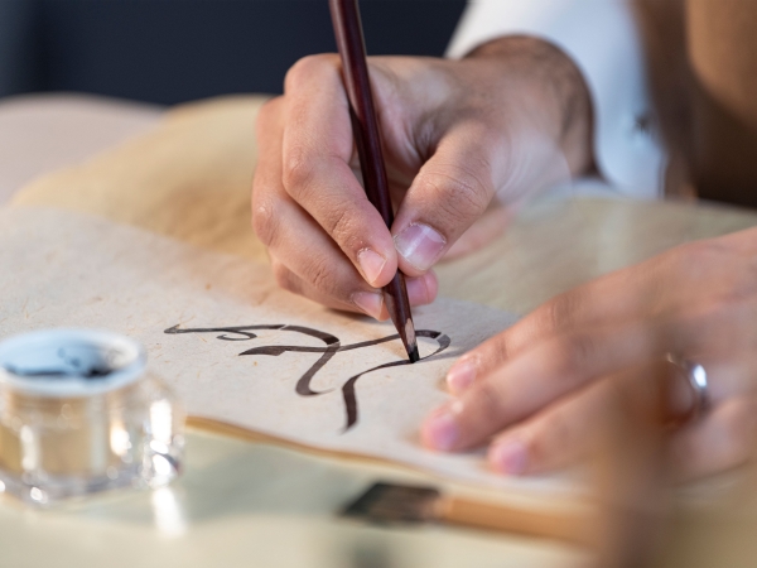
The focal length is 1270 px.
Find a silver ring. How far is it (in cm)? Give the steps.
Position in the image: (695, 383)
Edge pixels: (684, 359), (704, 410)
Span in the image = sqrt((704 - 684)**2 + (410 - 359)**2) = 55 px
Real span ~ 1.7 cm
Distance from the camera = focal length * real span / span in the image = 1270 * 1.7 / 55 = 39.3 cm
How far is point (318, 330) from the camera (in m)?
0.477
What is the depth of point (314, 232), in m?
0.494
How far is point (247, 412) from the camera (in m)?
0.402
